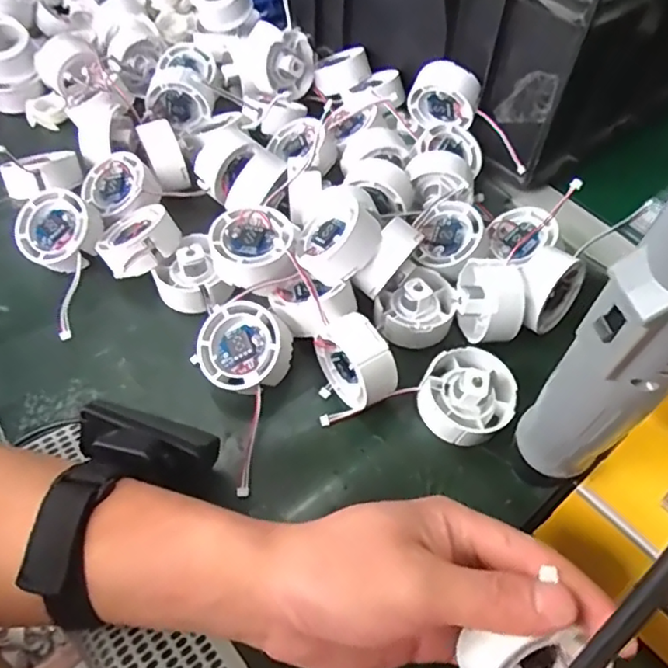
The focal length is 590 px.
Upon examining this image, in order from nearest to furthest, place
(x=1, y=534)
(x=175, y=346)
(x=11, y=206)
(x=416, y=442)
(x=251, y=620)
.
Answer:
1. (x=251, y=620)
2. (x=1, y=534)
3. (x=416, y=442)
4. (x=175, y=346)
5. (x=11, y=206)

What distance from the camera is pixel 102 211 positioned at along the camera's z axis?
1.429ft

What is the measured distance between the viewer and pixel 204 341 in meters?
0.36

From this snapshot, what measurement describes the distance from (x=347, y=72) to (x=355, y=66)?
0.01 meters

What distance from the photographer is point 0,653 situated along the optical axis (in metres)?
0.82

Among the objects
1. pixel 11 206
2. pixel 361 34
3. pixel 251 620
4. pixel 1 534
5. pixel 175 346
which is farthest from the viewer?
pixel 361 34

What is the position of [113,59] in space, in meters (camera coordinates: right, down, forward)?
(-0.200, -0.248, 0.532)

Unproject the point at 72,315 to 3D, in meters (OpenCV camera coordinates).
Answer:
(-0.177, -0.012, 0.401)

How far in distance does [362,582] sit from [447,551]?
0.04 m

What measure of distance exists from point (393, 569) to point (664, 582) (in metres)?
0.12

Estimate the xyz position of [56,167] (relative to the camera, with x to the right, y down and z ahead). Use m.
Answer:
(-0.209, -0.126, 0.445)

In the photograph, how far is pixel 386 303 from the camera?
1.328ft

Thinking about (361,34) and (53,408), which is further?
(361,34)

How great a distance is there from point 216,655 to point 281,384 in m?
0.15

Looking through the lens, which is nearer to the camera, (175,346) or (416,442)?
(416,442)

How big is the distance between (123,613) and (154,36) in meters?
0.50

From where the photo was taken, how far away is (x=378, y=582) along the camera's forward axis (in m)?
0.22

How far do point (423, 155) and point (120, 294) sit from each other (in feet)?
0.81

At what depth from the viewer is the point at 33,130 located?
53.9 cm

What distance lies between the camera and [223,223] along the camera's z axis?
391 mm

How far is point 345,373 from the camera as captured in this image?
35.5 centimetres

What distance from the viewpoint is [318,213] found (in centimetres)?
40.4

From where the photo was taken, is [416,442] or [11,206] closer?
[416,442]
